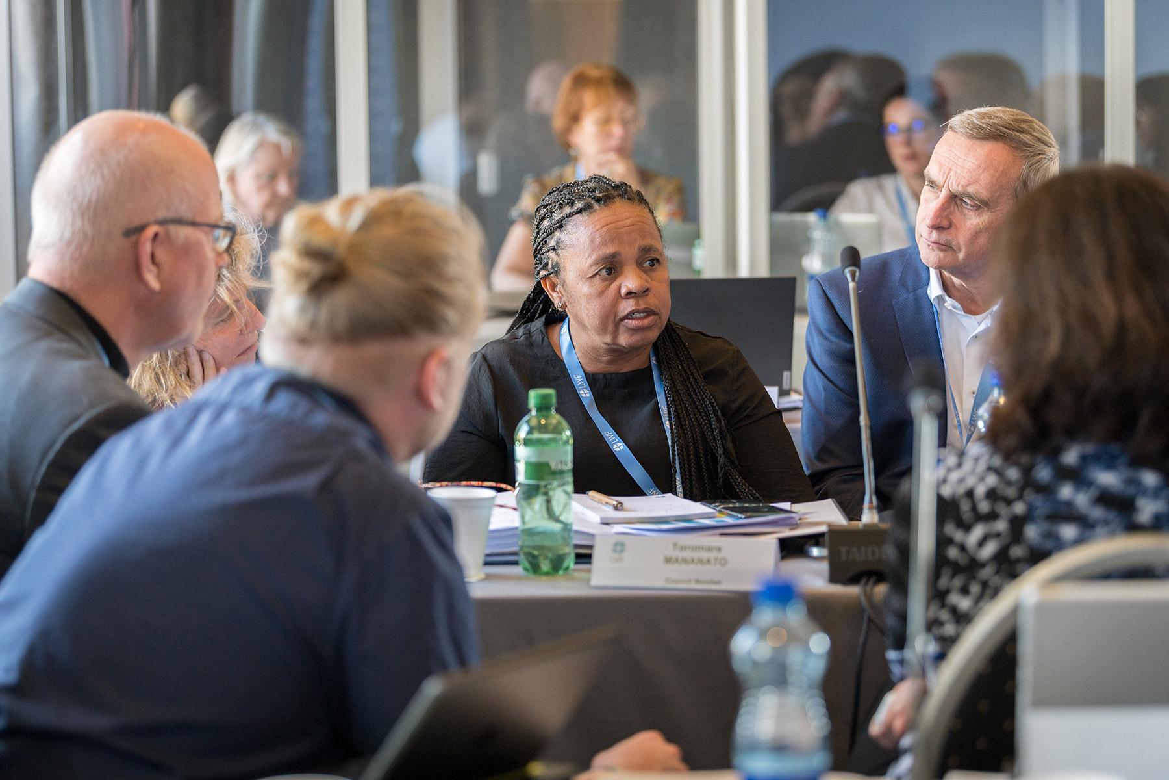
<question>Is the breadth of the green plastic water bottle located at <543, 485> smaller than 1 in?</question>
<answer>No.</answer>
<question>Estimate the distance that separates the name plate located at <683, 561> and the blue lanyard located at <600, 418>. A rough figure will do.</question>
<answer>Around 66 cm.</answer>
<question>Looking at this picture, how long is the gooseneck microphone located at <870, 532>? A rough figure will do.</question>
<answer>Around 39 cm.</answer>
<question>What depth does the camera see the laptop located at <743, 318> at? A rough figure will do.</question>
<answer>Around 353 cm.</answer>
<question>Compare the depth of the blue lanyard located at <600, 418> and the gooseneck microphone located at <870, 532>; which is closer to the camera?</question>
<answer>The gooseneck microphone.</answer>
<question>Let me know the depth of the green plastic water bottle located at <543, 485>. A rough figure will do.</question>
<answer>Around 231 cm.</answer>
